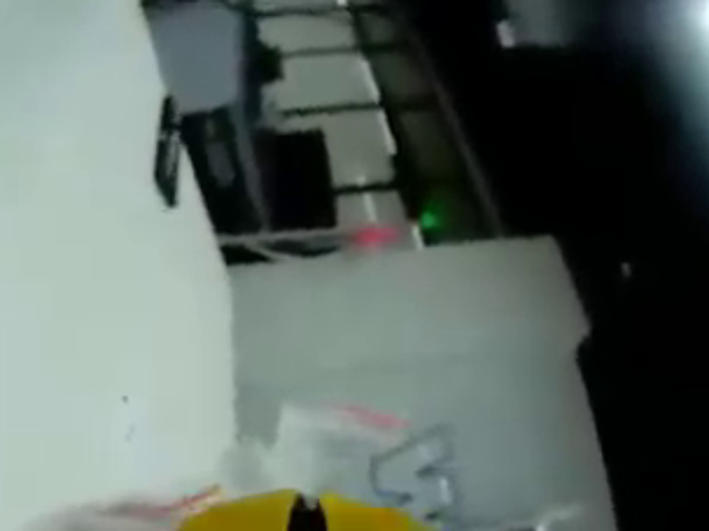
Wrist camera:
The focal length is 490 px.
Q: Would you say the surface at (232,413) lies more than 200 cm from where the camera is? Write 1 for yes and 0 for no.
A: 0
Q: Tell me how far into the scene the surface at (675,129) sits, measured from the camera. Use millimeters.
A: 2212 mm
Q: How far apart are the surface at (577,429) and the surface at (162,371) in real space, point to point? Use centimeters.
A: 280.5 cm
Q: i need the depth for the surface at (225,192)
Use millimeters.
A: 2578 mm
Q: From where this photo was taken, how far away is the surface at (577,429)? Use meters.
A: 2.688 m
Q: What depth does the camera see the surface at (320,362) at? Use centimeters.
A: 278.3 cm
